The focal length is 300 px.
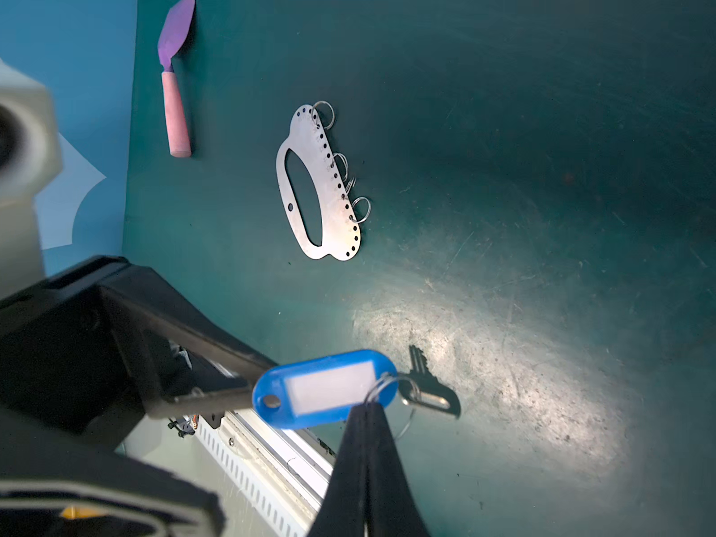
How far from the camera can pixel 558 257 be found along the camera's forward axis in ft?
0.62

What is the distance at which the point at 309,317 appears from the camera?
0.32 metres

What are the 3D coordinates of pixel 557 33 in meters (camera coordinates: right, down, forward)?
(0.124, -0.136, 0.174)

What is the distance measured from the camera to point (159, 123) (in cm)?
46.4

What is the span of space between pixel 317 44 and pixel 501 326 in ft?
0.94

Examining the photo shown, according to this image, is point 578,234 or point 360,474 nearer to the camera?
point 360,474

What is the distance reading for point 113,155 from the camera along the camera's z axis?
54.2 centimetres

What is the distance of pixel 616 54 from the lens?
16.1 cm

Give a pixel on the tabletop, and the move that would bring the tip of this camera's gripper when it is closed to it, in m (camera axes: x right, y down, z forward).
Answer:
[581, 186], offset (0.136, -0.090, 0.080)

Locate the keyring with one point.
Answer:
(331, 199)

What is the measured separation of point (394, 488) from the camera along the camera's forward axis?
66 mm

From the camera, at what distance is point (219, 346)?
11.3cm

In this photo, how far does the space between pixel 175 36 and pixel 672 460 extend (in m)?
0.61

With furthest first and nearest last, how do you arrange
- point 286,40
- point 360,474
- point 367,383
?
point 286,40, point 367,383, point 360,474

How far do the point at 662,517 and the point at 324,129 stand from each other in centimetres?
34.4

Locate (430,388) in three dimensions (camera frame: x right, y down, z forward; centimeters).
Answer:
(5.9, 8.9, 24.9)

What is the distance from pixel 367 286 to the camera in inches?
10.78

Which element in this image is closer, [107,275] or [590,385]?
[107,275]

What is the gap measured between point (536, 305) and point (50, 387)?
0.24 metres
